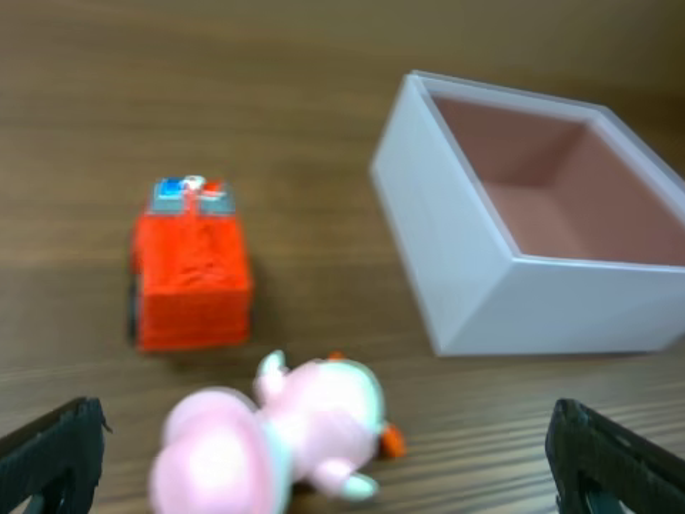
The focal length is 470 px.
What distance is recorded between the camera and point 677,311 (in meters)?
0.305

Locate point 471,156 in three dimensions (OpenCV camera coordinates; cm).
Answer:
(11.4, -8.9, 41.4)

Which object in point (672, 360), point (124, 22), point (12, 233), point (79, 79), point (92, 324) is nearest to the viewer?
point (92, 324)

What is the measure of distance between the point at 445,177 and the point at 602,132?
19.5cm

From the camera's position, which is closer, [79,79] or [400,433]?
[400,433]

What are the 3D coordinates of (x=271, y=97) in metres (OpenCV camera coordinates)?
(-0.069, -0.156, 0.451)

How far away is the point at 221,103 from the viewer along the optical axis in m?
0.423

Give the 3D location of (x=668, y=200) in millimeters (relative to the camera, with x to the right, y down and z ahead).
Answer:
(242, -42, 349)

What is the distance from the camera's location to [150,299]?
0.627ft

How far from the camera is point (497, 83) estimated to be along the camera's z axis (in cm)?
63.3

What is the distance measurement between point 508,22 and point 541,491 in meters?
0.623

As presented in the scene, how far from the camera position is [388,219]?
14.60 inches

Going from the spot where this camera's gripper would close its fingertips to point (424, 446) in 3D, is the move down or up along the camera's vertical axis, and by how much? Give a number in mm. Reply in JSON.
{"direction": "down", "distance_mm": 67}

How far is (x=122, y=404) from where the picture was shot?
0.721ft

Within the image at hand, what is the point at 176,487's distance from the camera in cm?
16.5

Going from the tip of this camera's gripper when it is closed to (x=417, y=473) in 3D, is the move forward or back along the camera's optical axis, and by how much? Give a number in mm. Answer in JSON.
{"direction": "forward", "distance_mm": 142}

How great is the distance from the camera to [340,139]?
43.3 cm

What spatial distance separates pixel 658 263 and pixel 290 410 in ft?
1.013

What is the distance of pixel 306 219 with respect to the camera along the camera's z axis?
1.133 ft

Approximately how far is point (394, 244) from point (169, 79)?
0.876ft

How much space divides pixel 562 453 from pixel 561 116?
14.40 inches

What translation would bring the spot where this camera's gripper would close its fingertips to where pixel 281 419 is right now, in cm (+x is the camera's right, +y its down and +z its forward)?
(-2.3, 3.7, 10.5)

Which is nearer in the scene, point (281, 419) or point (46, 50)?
point (281, 419)

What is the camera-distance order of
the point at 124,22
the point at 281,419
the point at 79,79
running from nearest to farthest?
the point at 281,419 → the point at 79,79 → the point at 124,22

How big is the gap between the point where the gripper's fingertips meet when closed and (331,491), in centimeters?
12.1

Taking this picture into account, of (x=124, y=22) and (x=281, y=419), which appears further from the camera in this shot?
(x=124, y=22)

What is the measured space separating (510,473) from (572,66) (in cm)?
70.1
